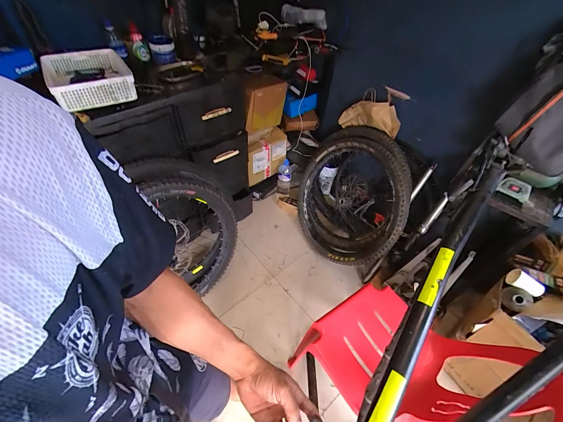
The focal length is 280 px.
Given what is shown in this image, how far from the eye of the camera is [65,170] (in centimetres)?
21.4

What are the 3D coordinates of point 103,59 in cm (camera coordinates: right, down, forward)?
(-66.3, -56.4, 103.3)

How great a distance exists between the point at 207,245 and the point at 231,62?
85.7 centimetres

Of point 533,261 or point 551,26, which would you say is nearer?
point 551,26

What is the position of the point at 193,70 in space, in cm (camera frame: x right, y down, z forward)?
(-35.3, -56.4, 111.2)

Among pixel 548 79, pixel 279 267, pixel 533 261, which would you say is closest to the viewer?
pixel 548 79

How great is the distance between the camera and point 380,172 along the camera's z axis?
4.231 ft

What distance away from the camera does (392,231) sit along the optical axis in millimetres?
1214

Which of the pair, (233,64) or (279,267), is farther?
(279,267)

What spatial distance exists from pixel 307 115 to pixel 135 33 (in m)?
0.852

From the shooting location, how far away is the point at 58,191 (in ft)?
0.687

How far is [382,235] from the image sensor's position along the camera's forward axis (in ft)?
4.262

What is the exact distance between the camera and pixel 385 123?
1362mm

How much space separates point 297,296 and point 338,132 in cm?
87.9

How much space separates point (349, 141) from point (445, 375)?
3.770 ft

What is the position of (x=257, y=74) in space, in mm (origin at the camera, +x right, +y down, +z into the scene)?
(-100, -563, 1141)

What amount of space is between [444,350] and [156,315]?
90.9 cm

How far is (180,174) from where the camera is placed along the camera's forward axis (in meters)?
1.118

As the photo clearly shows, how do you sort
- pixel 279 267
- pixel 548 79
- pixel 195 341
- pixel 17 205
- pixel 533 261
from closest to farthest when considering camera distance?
1. pixel 17 205
2. pixel 195 341
3. pixel 548 79
4. pixel 533 261
5. pixel 279 267

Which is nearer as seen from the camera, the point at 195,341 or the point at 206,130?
the point at 195,341

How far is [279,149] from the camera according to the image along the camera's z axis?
1.575 metres

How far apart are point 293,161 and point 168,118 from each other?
84.6cm

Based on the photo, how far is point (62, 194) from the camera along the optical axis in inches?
8.39
